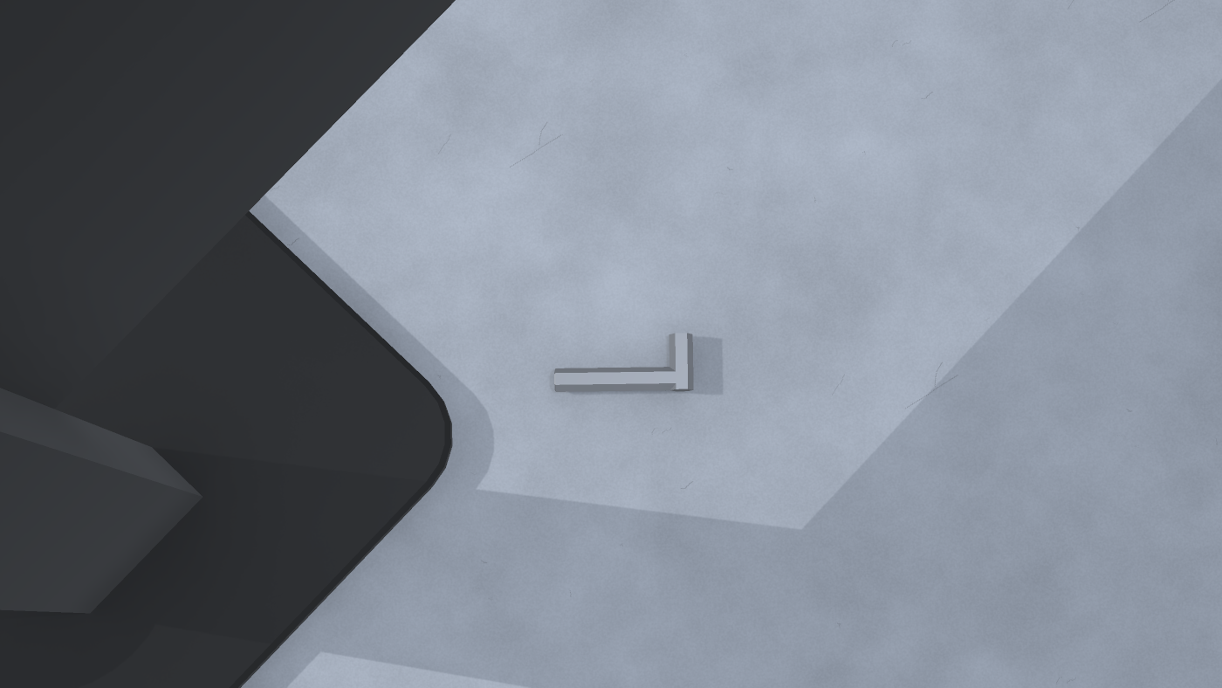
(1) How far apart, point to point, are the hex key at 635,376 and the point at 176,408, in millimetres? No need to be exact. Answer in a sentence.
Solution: The segment joining the hex key at 635,376 and the point at 176,408 has a length of 160 mm.
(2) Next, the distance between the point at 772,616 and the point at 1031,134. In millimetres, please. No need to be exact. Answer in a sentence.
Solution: The distance separating the point at 772,616 and the point at 1031,134 is roughly 195 mm.
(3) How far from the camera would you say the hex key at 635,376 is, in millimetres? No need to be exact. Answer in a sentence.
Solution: The hex key at 635,376 is at a depth of 760 mm.
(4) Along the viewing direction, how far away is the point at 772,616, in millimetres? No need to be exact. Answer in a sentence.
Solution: From where the picture was taken, the point at 772,616 is about 756 mm away.
